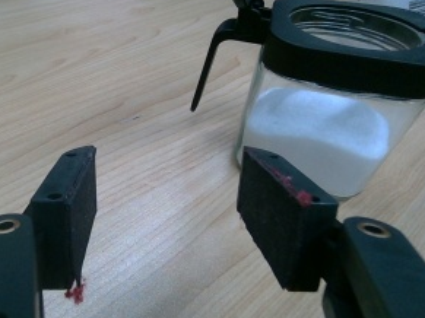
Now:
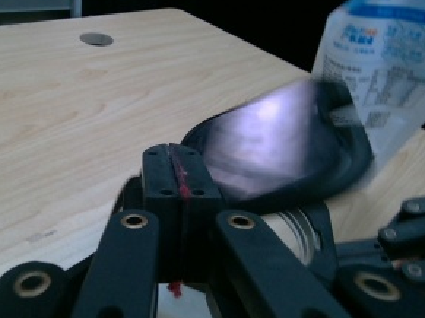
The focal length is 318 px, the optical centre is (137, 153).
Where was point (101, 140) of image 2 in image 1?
[164, 54]
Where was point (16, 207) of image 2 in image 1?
[101, 102]
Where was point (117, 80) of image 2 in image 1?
[166, 13]
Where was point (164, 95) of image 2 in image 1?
[214, 20]
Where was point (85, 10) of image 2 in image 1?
out of view
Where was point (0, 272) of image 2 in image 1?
[98, 144]
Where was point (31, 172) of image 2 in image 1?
[106, 79]
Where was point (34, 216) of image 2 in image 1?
[118, 107]
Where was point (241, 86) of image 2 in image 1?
hidden
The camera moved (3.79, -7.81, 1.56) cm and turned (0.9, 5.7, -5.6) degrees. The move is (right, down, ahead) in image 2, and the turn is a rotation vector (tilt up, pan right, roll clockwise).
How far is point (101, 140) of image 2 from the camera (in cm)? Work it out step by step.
Match in image 1: (164, 54)
Lens distortion: small
Corrected for the turn = (164, 54) rotated by (-0.9, -5.7, 5.6) degrees = (141, 61)
Disparity in y = 61 - 140 = -79 px
Pixels from centre = 61 - 153 = -92 px
Depth = (focal length * move down - pixels from centre * move ahead) / disparity = (318 * (-7.81) - (-92) * 1.56) / (-79) = (-2483.58 - (-143.52)) / (-79) = -2340.06 / (-79) = 29.6 cm
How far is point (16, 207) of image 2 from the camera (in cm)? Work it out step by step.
Match in image 1: (101, 102)
Lens distortion: small
Corrected for the turn = (101, 102) rotated by (-0.9, -5.7, 5.6) degrees = (74, 101)
Disparity in y = 101 - 207 = -106 px
Pixels from centre = 101 - 153 = -52 px
Depth = (focal length * move down - pixels from centre * move ahead) / disparity = (318 * (-7.81) - (-52) * 1.56) / (-106) = (-2483.58 - (-81.12)) / (-106) = -2402.46 / (-106) = 22.7 cm
